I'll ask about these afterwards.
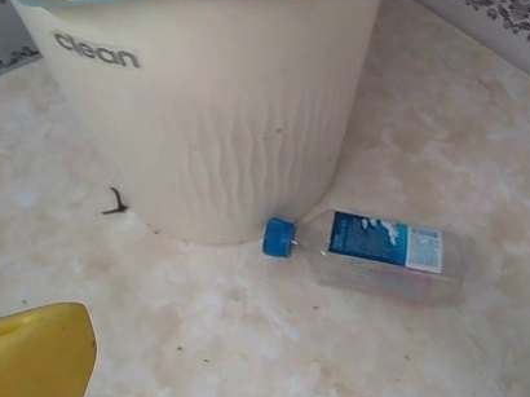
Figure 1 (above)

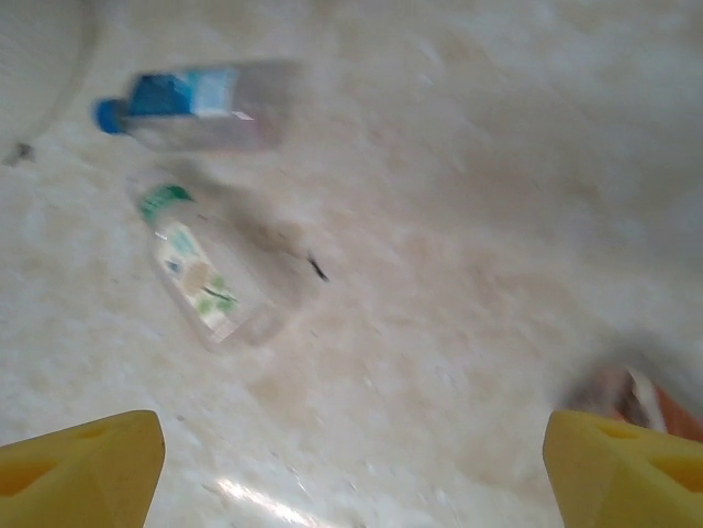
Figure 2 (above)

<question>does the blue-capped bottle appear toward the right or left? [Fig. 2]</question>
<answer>Left</answer>
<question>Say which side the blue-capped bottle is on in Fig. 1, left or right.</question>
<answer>Right</answer>
